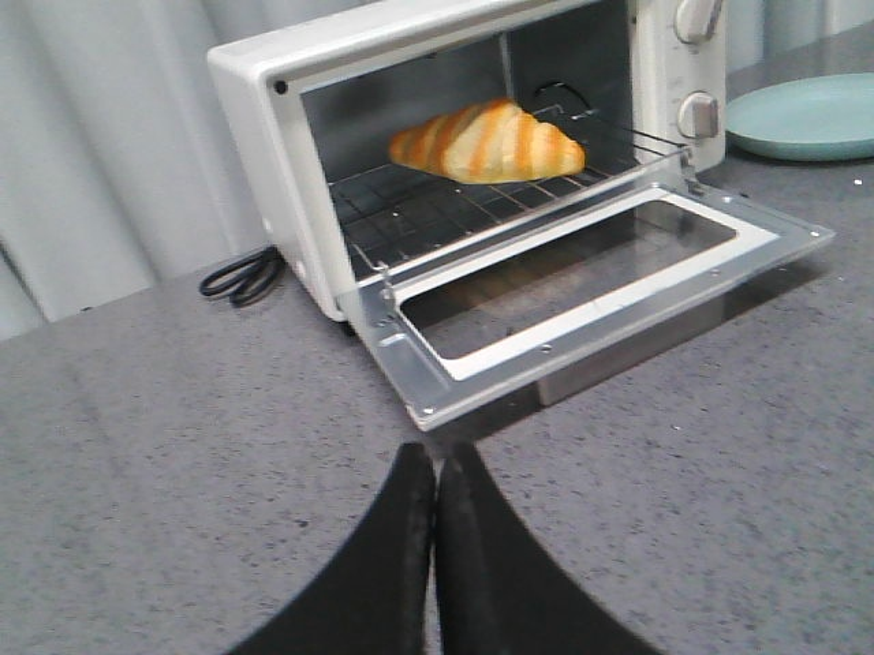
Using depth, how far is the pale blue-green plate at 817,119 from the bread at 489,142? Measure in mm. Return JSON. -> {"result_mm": 394}
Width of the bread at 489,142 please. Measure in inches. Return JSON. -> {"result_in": 2.3}
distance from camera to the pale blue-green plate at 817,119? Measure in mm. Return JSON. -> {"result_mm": 671}
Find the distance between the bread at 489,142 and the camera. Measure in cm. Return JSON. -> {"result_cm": 47.9}
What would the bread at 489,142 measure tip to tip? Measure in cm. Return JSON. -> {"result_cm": 14.1}
